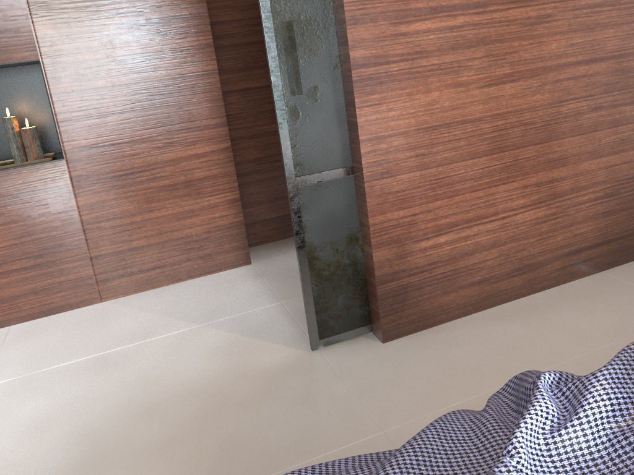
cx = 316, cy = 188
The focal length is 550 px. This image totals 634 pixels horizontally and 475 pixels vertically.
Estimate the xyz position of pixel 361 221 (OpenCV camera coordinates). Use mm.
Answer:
(172, 128, 2128)

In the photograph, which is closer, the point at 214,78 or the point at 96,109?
the point at 96,109

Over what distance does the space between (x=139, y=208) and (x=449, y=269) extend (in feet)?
5.51

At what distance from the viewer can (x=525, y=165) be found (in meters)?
2.27

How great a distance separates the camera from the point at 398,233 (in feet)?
6.93

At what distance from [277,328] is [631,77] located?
1.90m

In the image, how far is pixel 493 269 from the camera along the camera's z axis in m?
2.31

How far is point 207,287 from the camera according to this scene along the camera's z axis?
117 inches

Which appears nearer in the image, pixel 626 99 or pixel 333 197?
pixel 333 197

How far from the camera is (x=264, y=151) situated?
11.3 feet

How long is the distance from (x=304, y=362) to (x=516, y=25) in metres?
1.55

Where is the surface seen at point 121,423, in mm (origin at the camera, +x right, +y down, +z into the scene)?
(-679, 816, 1900)

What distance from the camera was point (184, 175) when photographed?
9.85 ft

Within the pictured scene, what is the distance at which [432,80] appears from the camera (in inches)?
80.4

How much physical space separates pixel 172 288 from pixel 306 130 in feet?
4.89

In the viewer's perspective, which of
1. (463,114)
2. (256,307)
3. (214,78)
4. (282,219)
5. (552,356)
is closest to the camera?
(552,356)

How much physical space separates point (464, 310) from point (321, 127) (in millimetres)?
990

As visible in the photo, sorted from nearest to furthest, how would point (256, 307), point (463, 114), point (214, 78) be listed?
point (463, 114), point (256, 307), point (214, 78)

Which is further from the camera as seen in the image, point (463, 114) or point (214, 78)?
point (214, 78)

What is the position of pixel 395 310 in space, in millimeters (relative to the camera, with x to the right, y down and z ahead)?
(311, 482, 2169)

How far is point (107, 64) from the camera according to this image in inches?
109

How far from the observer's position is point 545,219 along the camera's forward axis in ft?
7.74

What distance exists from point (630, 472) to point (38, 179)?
8.99ft
